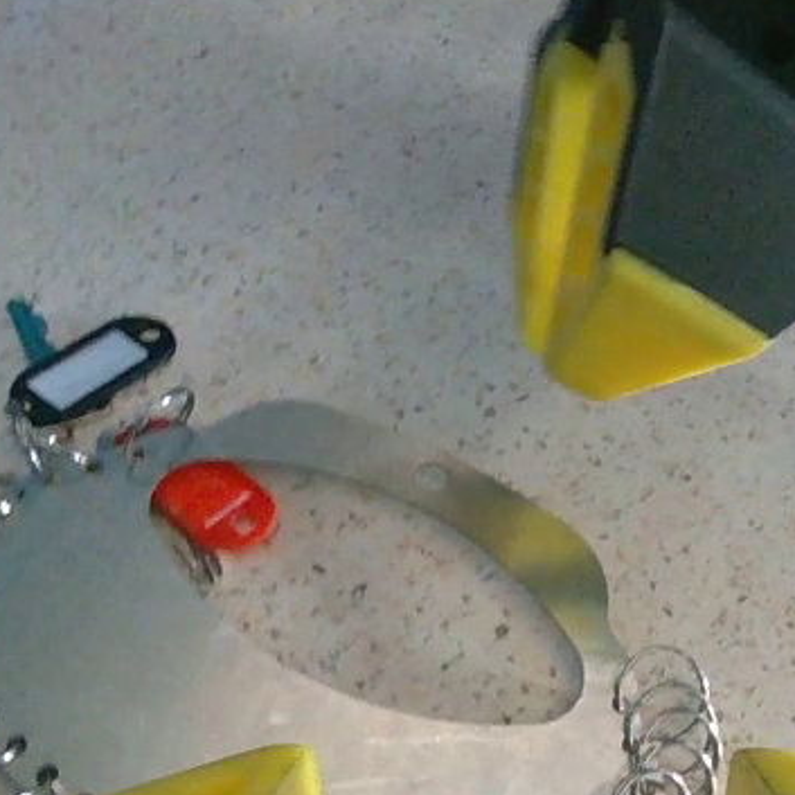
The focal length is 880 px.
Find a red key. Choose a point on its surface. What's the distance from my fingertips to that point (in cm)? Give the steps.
Where the fingertips would meet: pixel (522, 793), depth ≈ 9.3 cm
Red key: pixel (219, 505), depth ≈ 22.0 cm
Forward = object depth - fingertip depth = 22.0 - 9.3 = 12.7 cm
Right of the fingertips ≈ -7.4 cm
Down from the fingertips ≈ -2.6 cm
Distance = sqrt(forward^2 + right^2 + down^2) = sqrt(12.7^2 + (-7.4)^2 + (-2.6)^2) = 14.9 cm
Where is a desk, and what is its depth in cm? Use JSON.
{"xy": [129, 113], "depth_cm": 31.7}
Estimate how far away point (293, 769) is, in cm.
8.4
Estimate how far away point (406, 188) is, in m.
0.318
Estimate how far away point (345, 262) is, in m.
0.289
